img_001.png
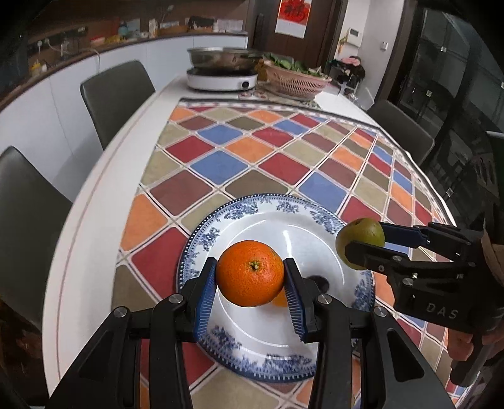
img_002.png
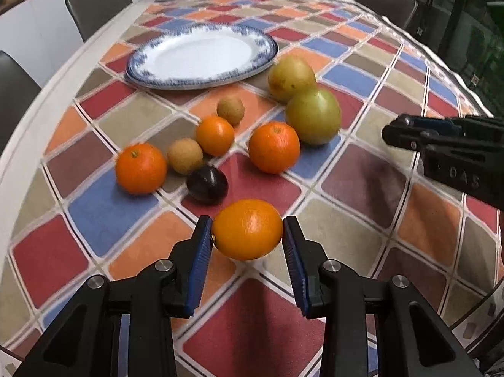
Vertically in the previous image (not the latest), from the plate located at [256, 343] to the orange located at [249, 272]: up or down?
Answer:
Up.
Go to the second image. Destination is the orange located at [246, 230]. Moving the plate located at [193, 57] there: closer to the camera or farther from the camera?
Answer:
Closer.
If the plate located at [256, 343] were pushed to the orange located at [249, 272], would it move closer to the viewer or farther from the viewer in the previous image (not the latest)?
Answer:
Closer.
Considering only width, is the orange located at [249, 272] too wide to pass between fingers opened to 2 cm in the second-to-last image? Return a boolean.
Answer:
True
